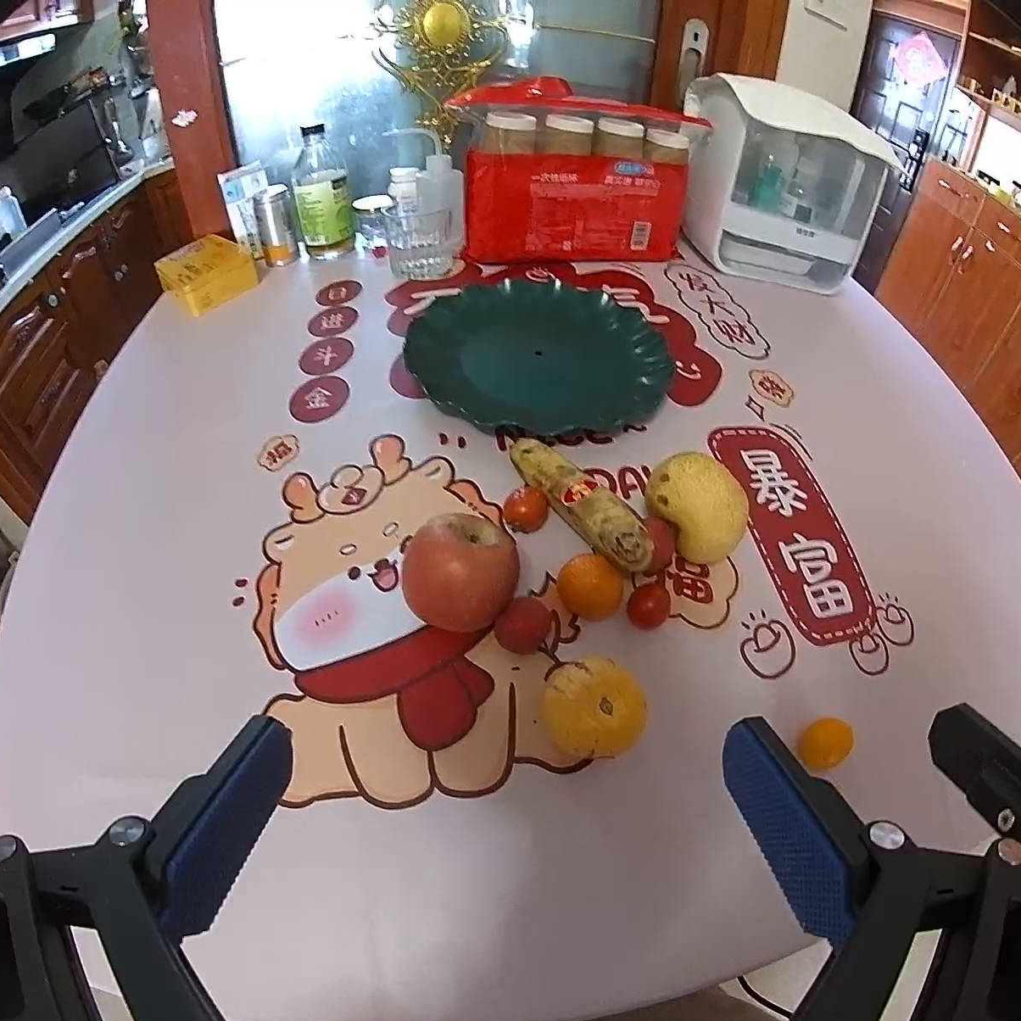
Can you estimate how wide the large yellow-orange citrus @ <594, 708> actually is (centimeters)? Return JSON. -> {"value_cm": 5.3}
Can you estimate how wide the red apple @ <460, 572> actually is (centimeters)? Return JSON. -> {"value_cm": 6.5}
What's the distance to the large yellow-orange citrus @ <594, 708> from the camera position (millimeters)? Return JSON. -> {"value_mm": 242}
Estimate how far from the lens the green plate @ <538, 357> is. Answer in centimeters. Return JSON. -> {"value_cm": 44.2}
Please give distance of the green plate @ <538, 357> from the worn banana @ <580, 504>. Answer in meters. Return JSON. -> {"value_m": 0.198}
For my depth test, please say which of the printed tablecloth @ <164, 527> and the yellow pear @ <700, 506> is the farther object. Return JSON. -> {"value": "printed tablecloth"}
